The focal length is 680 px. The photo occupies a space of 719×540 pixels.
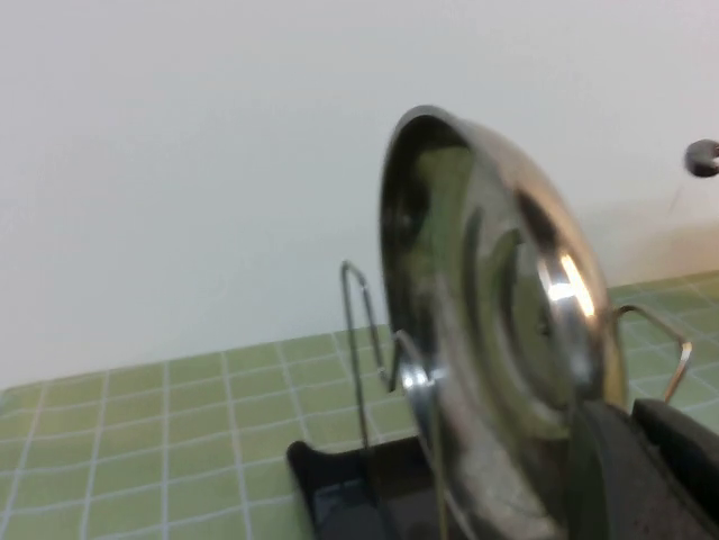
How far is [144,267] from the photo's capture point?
0.58 meters

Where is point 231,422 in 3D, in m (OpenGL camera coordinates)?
(-0.095, -0.111, -0.525)

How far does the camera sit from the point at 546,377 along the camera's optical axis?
0.34 m

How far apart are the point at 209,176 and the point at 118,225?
8.4 centimetres

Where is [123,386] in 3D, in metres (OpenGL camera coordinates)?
(-0.200, -0.092, -0.588)

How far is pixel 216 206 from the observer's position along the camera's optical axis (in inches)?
22.35

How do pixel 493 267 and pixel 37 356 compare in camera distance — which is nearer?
pixel 493 267

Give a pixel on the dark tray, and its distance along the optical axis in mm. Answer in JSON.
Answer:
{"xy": [337, 484], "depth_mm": 445}

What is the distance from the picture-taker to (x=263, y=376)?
1.927ft

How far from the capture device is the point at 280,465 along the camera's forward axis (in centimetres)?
47.3

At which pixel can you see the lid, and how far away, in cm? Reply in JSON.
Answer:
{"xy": [493, 325], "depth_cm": 37.3}

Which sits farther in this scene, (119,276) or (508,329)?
(119,276)

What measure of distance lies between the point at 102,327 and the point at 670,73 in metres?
0.55

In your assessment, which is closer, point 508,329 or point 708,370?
point 508,329

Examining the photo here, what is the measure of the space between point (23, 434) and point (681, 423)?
536 mm

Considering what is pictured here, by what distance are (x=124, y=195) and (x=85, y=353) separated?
15.4 centimetres

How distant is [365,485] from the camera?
1.466ft

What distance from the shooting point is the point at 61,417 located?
0.55 meters

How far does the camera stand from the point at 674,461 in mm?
91
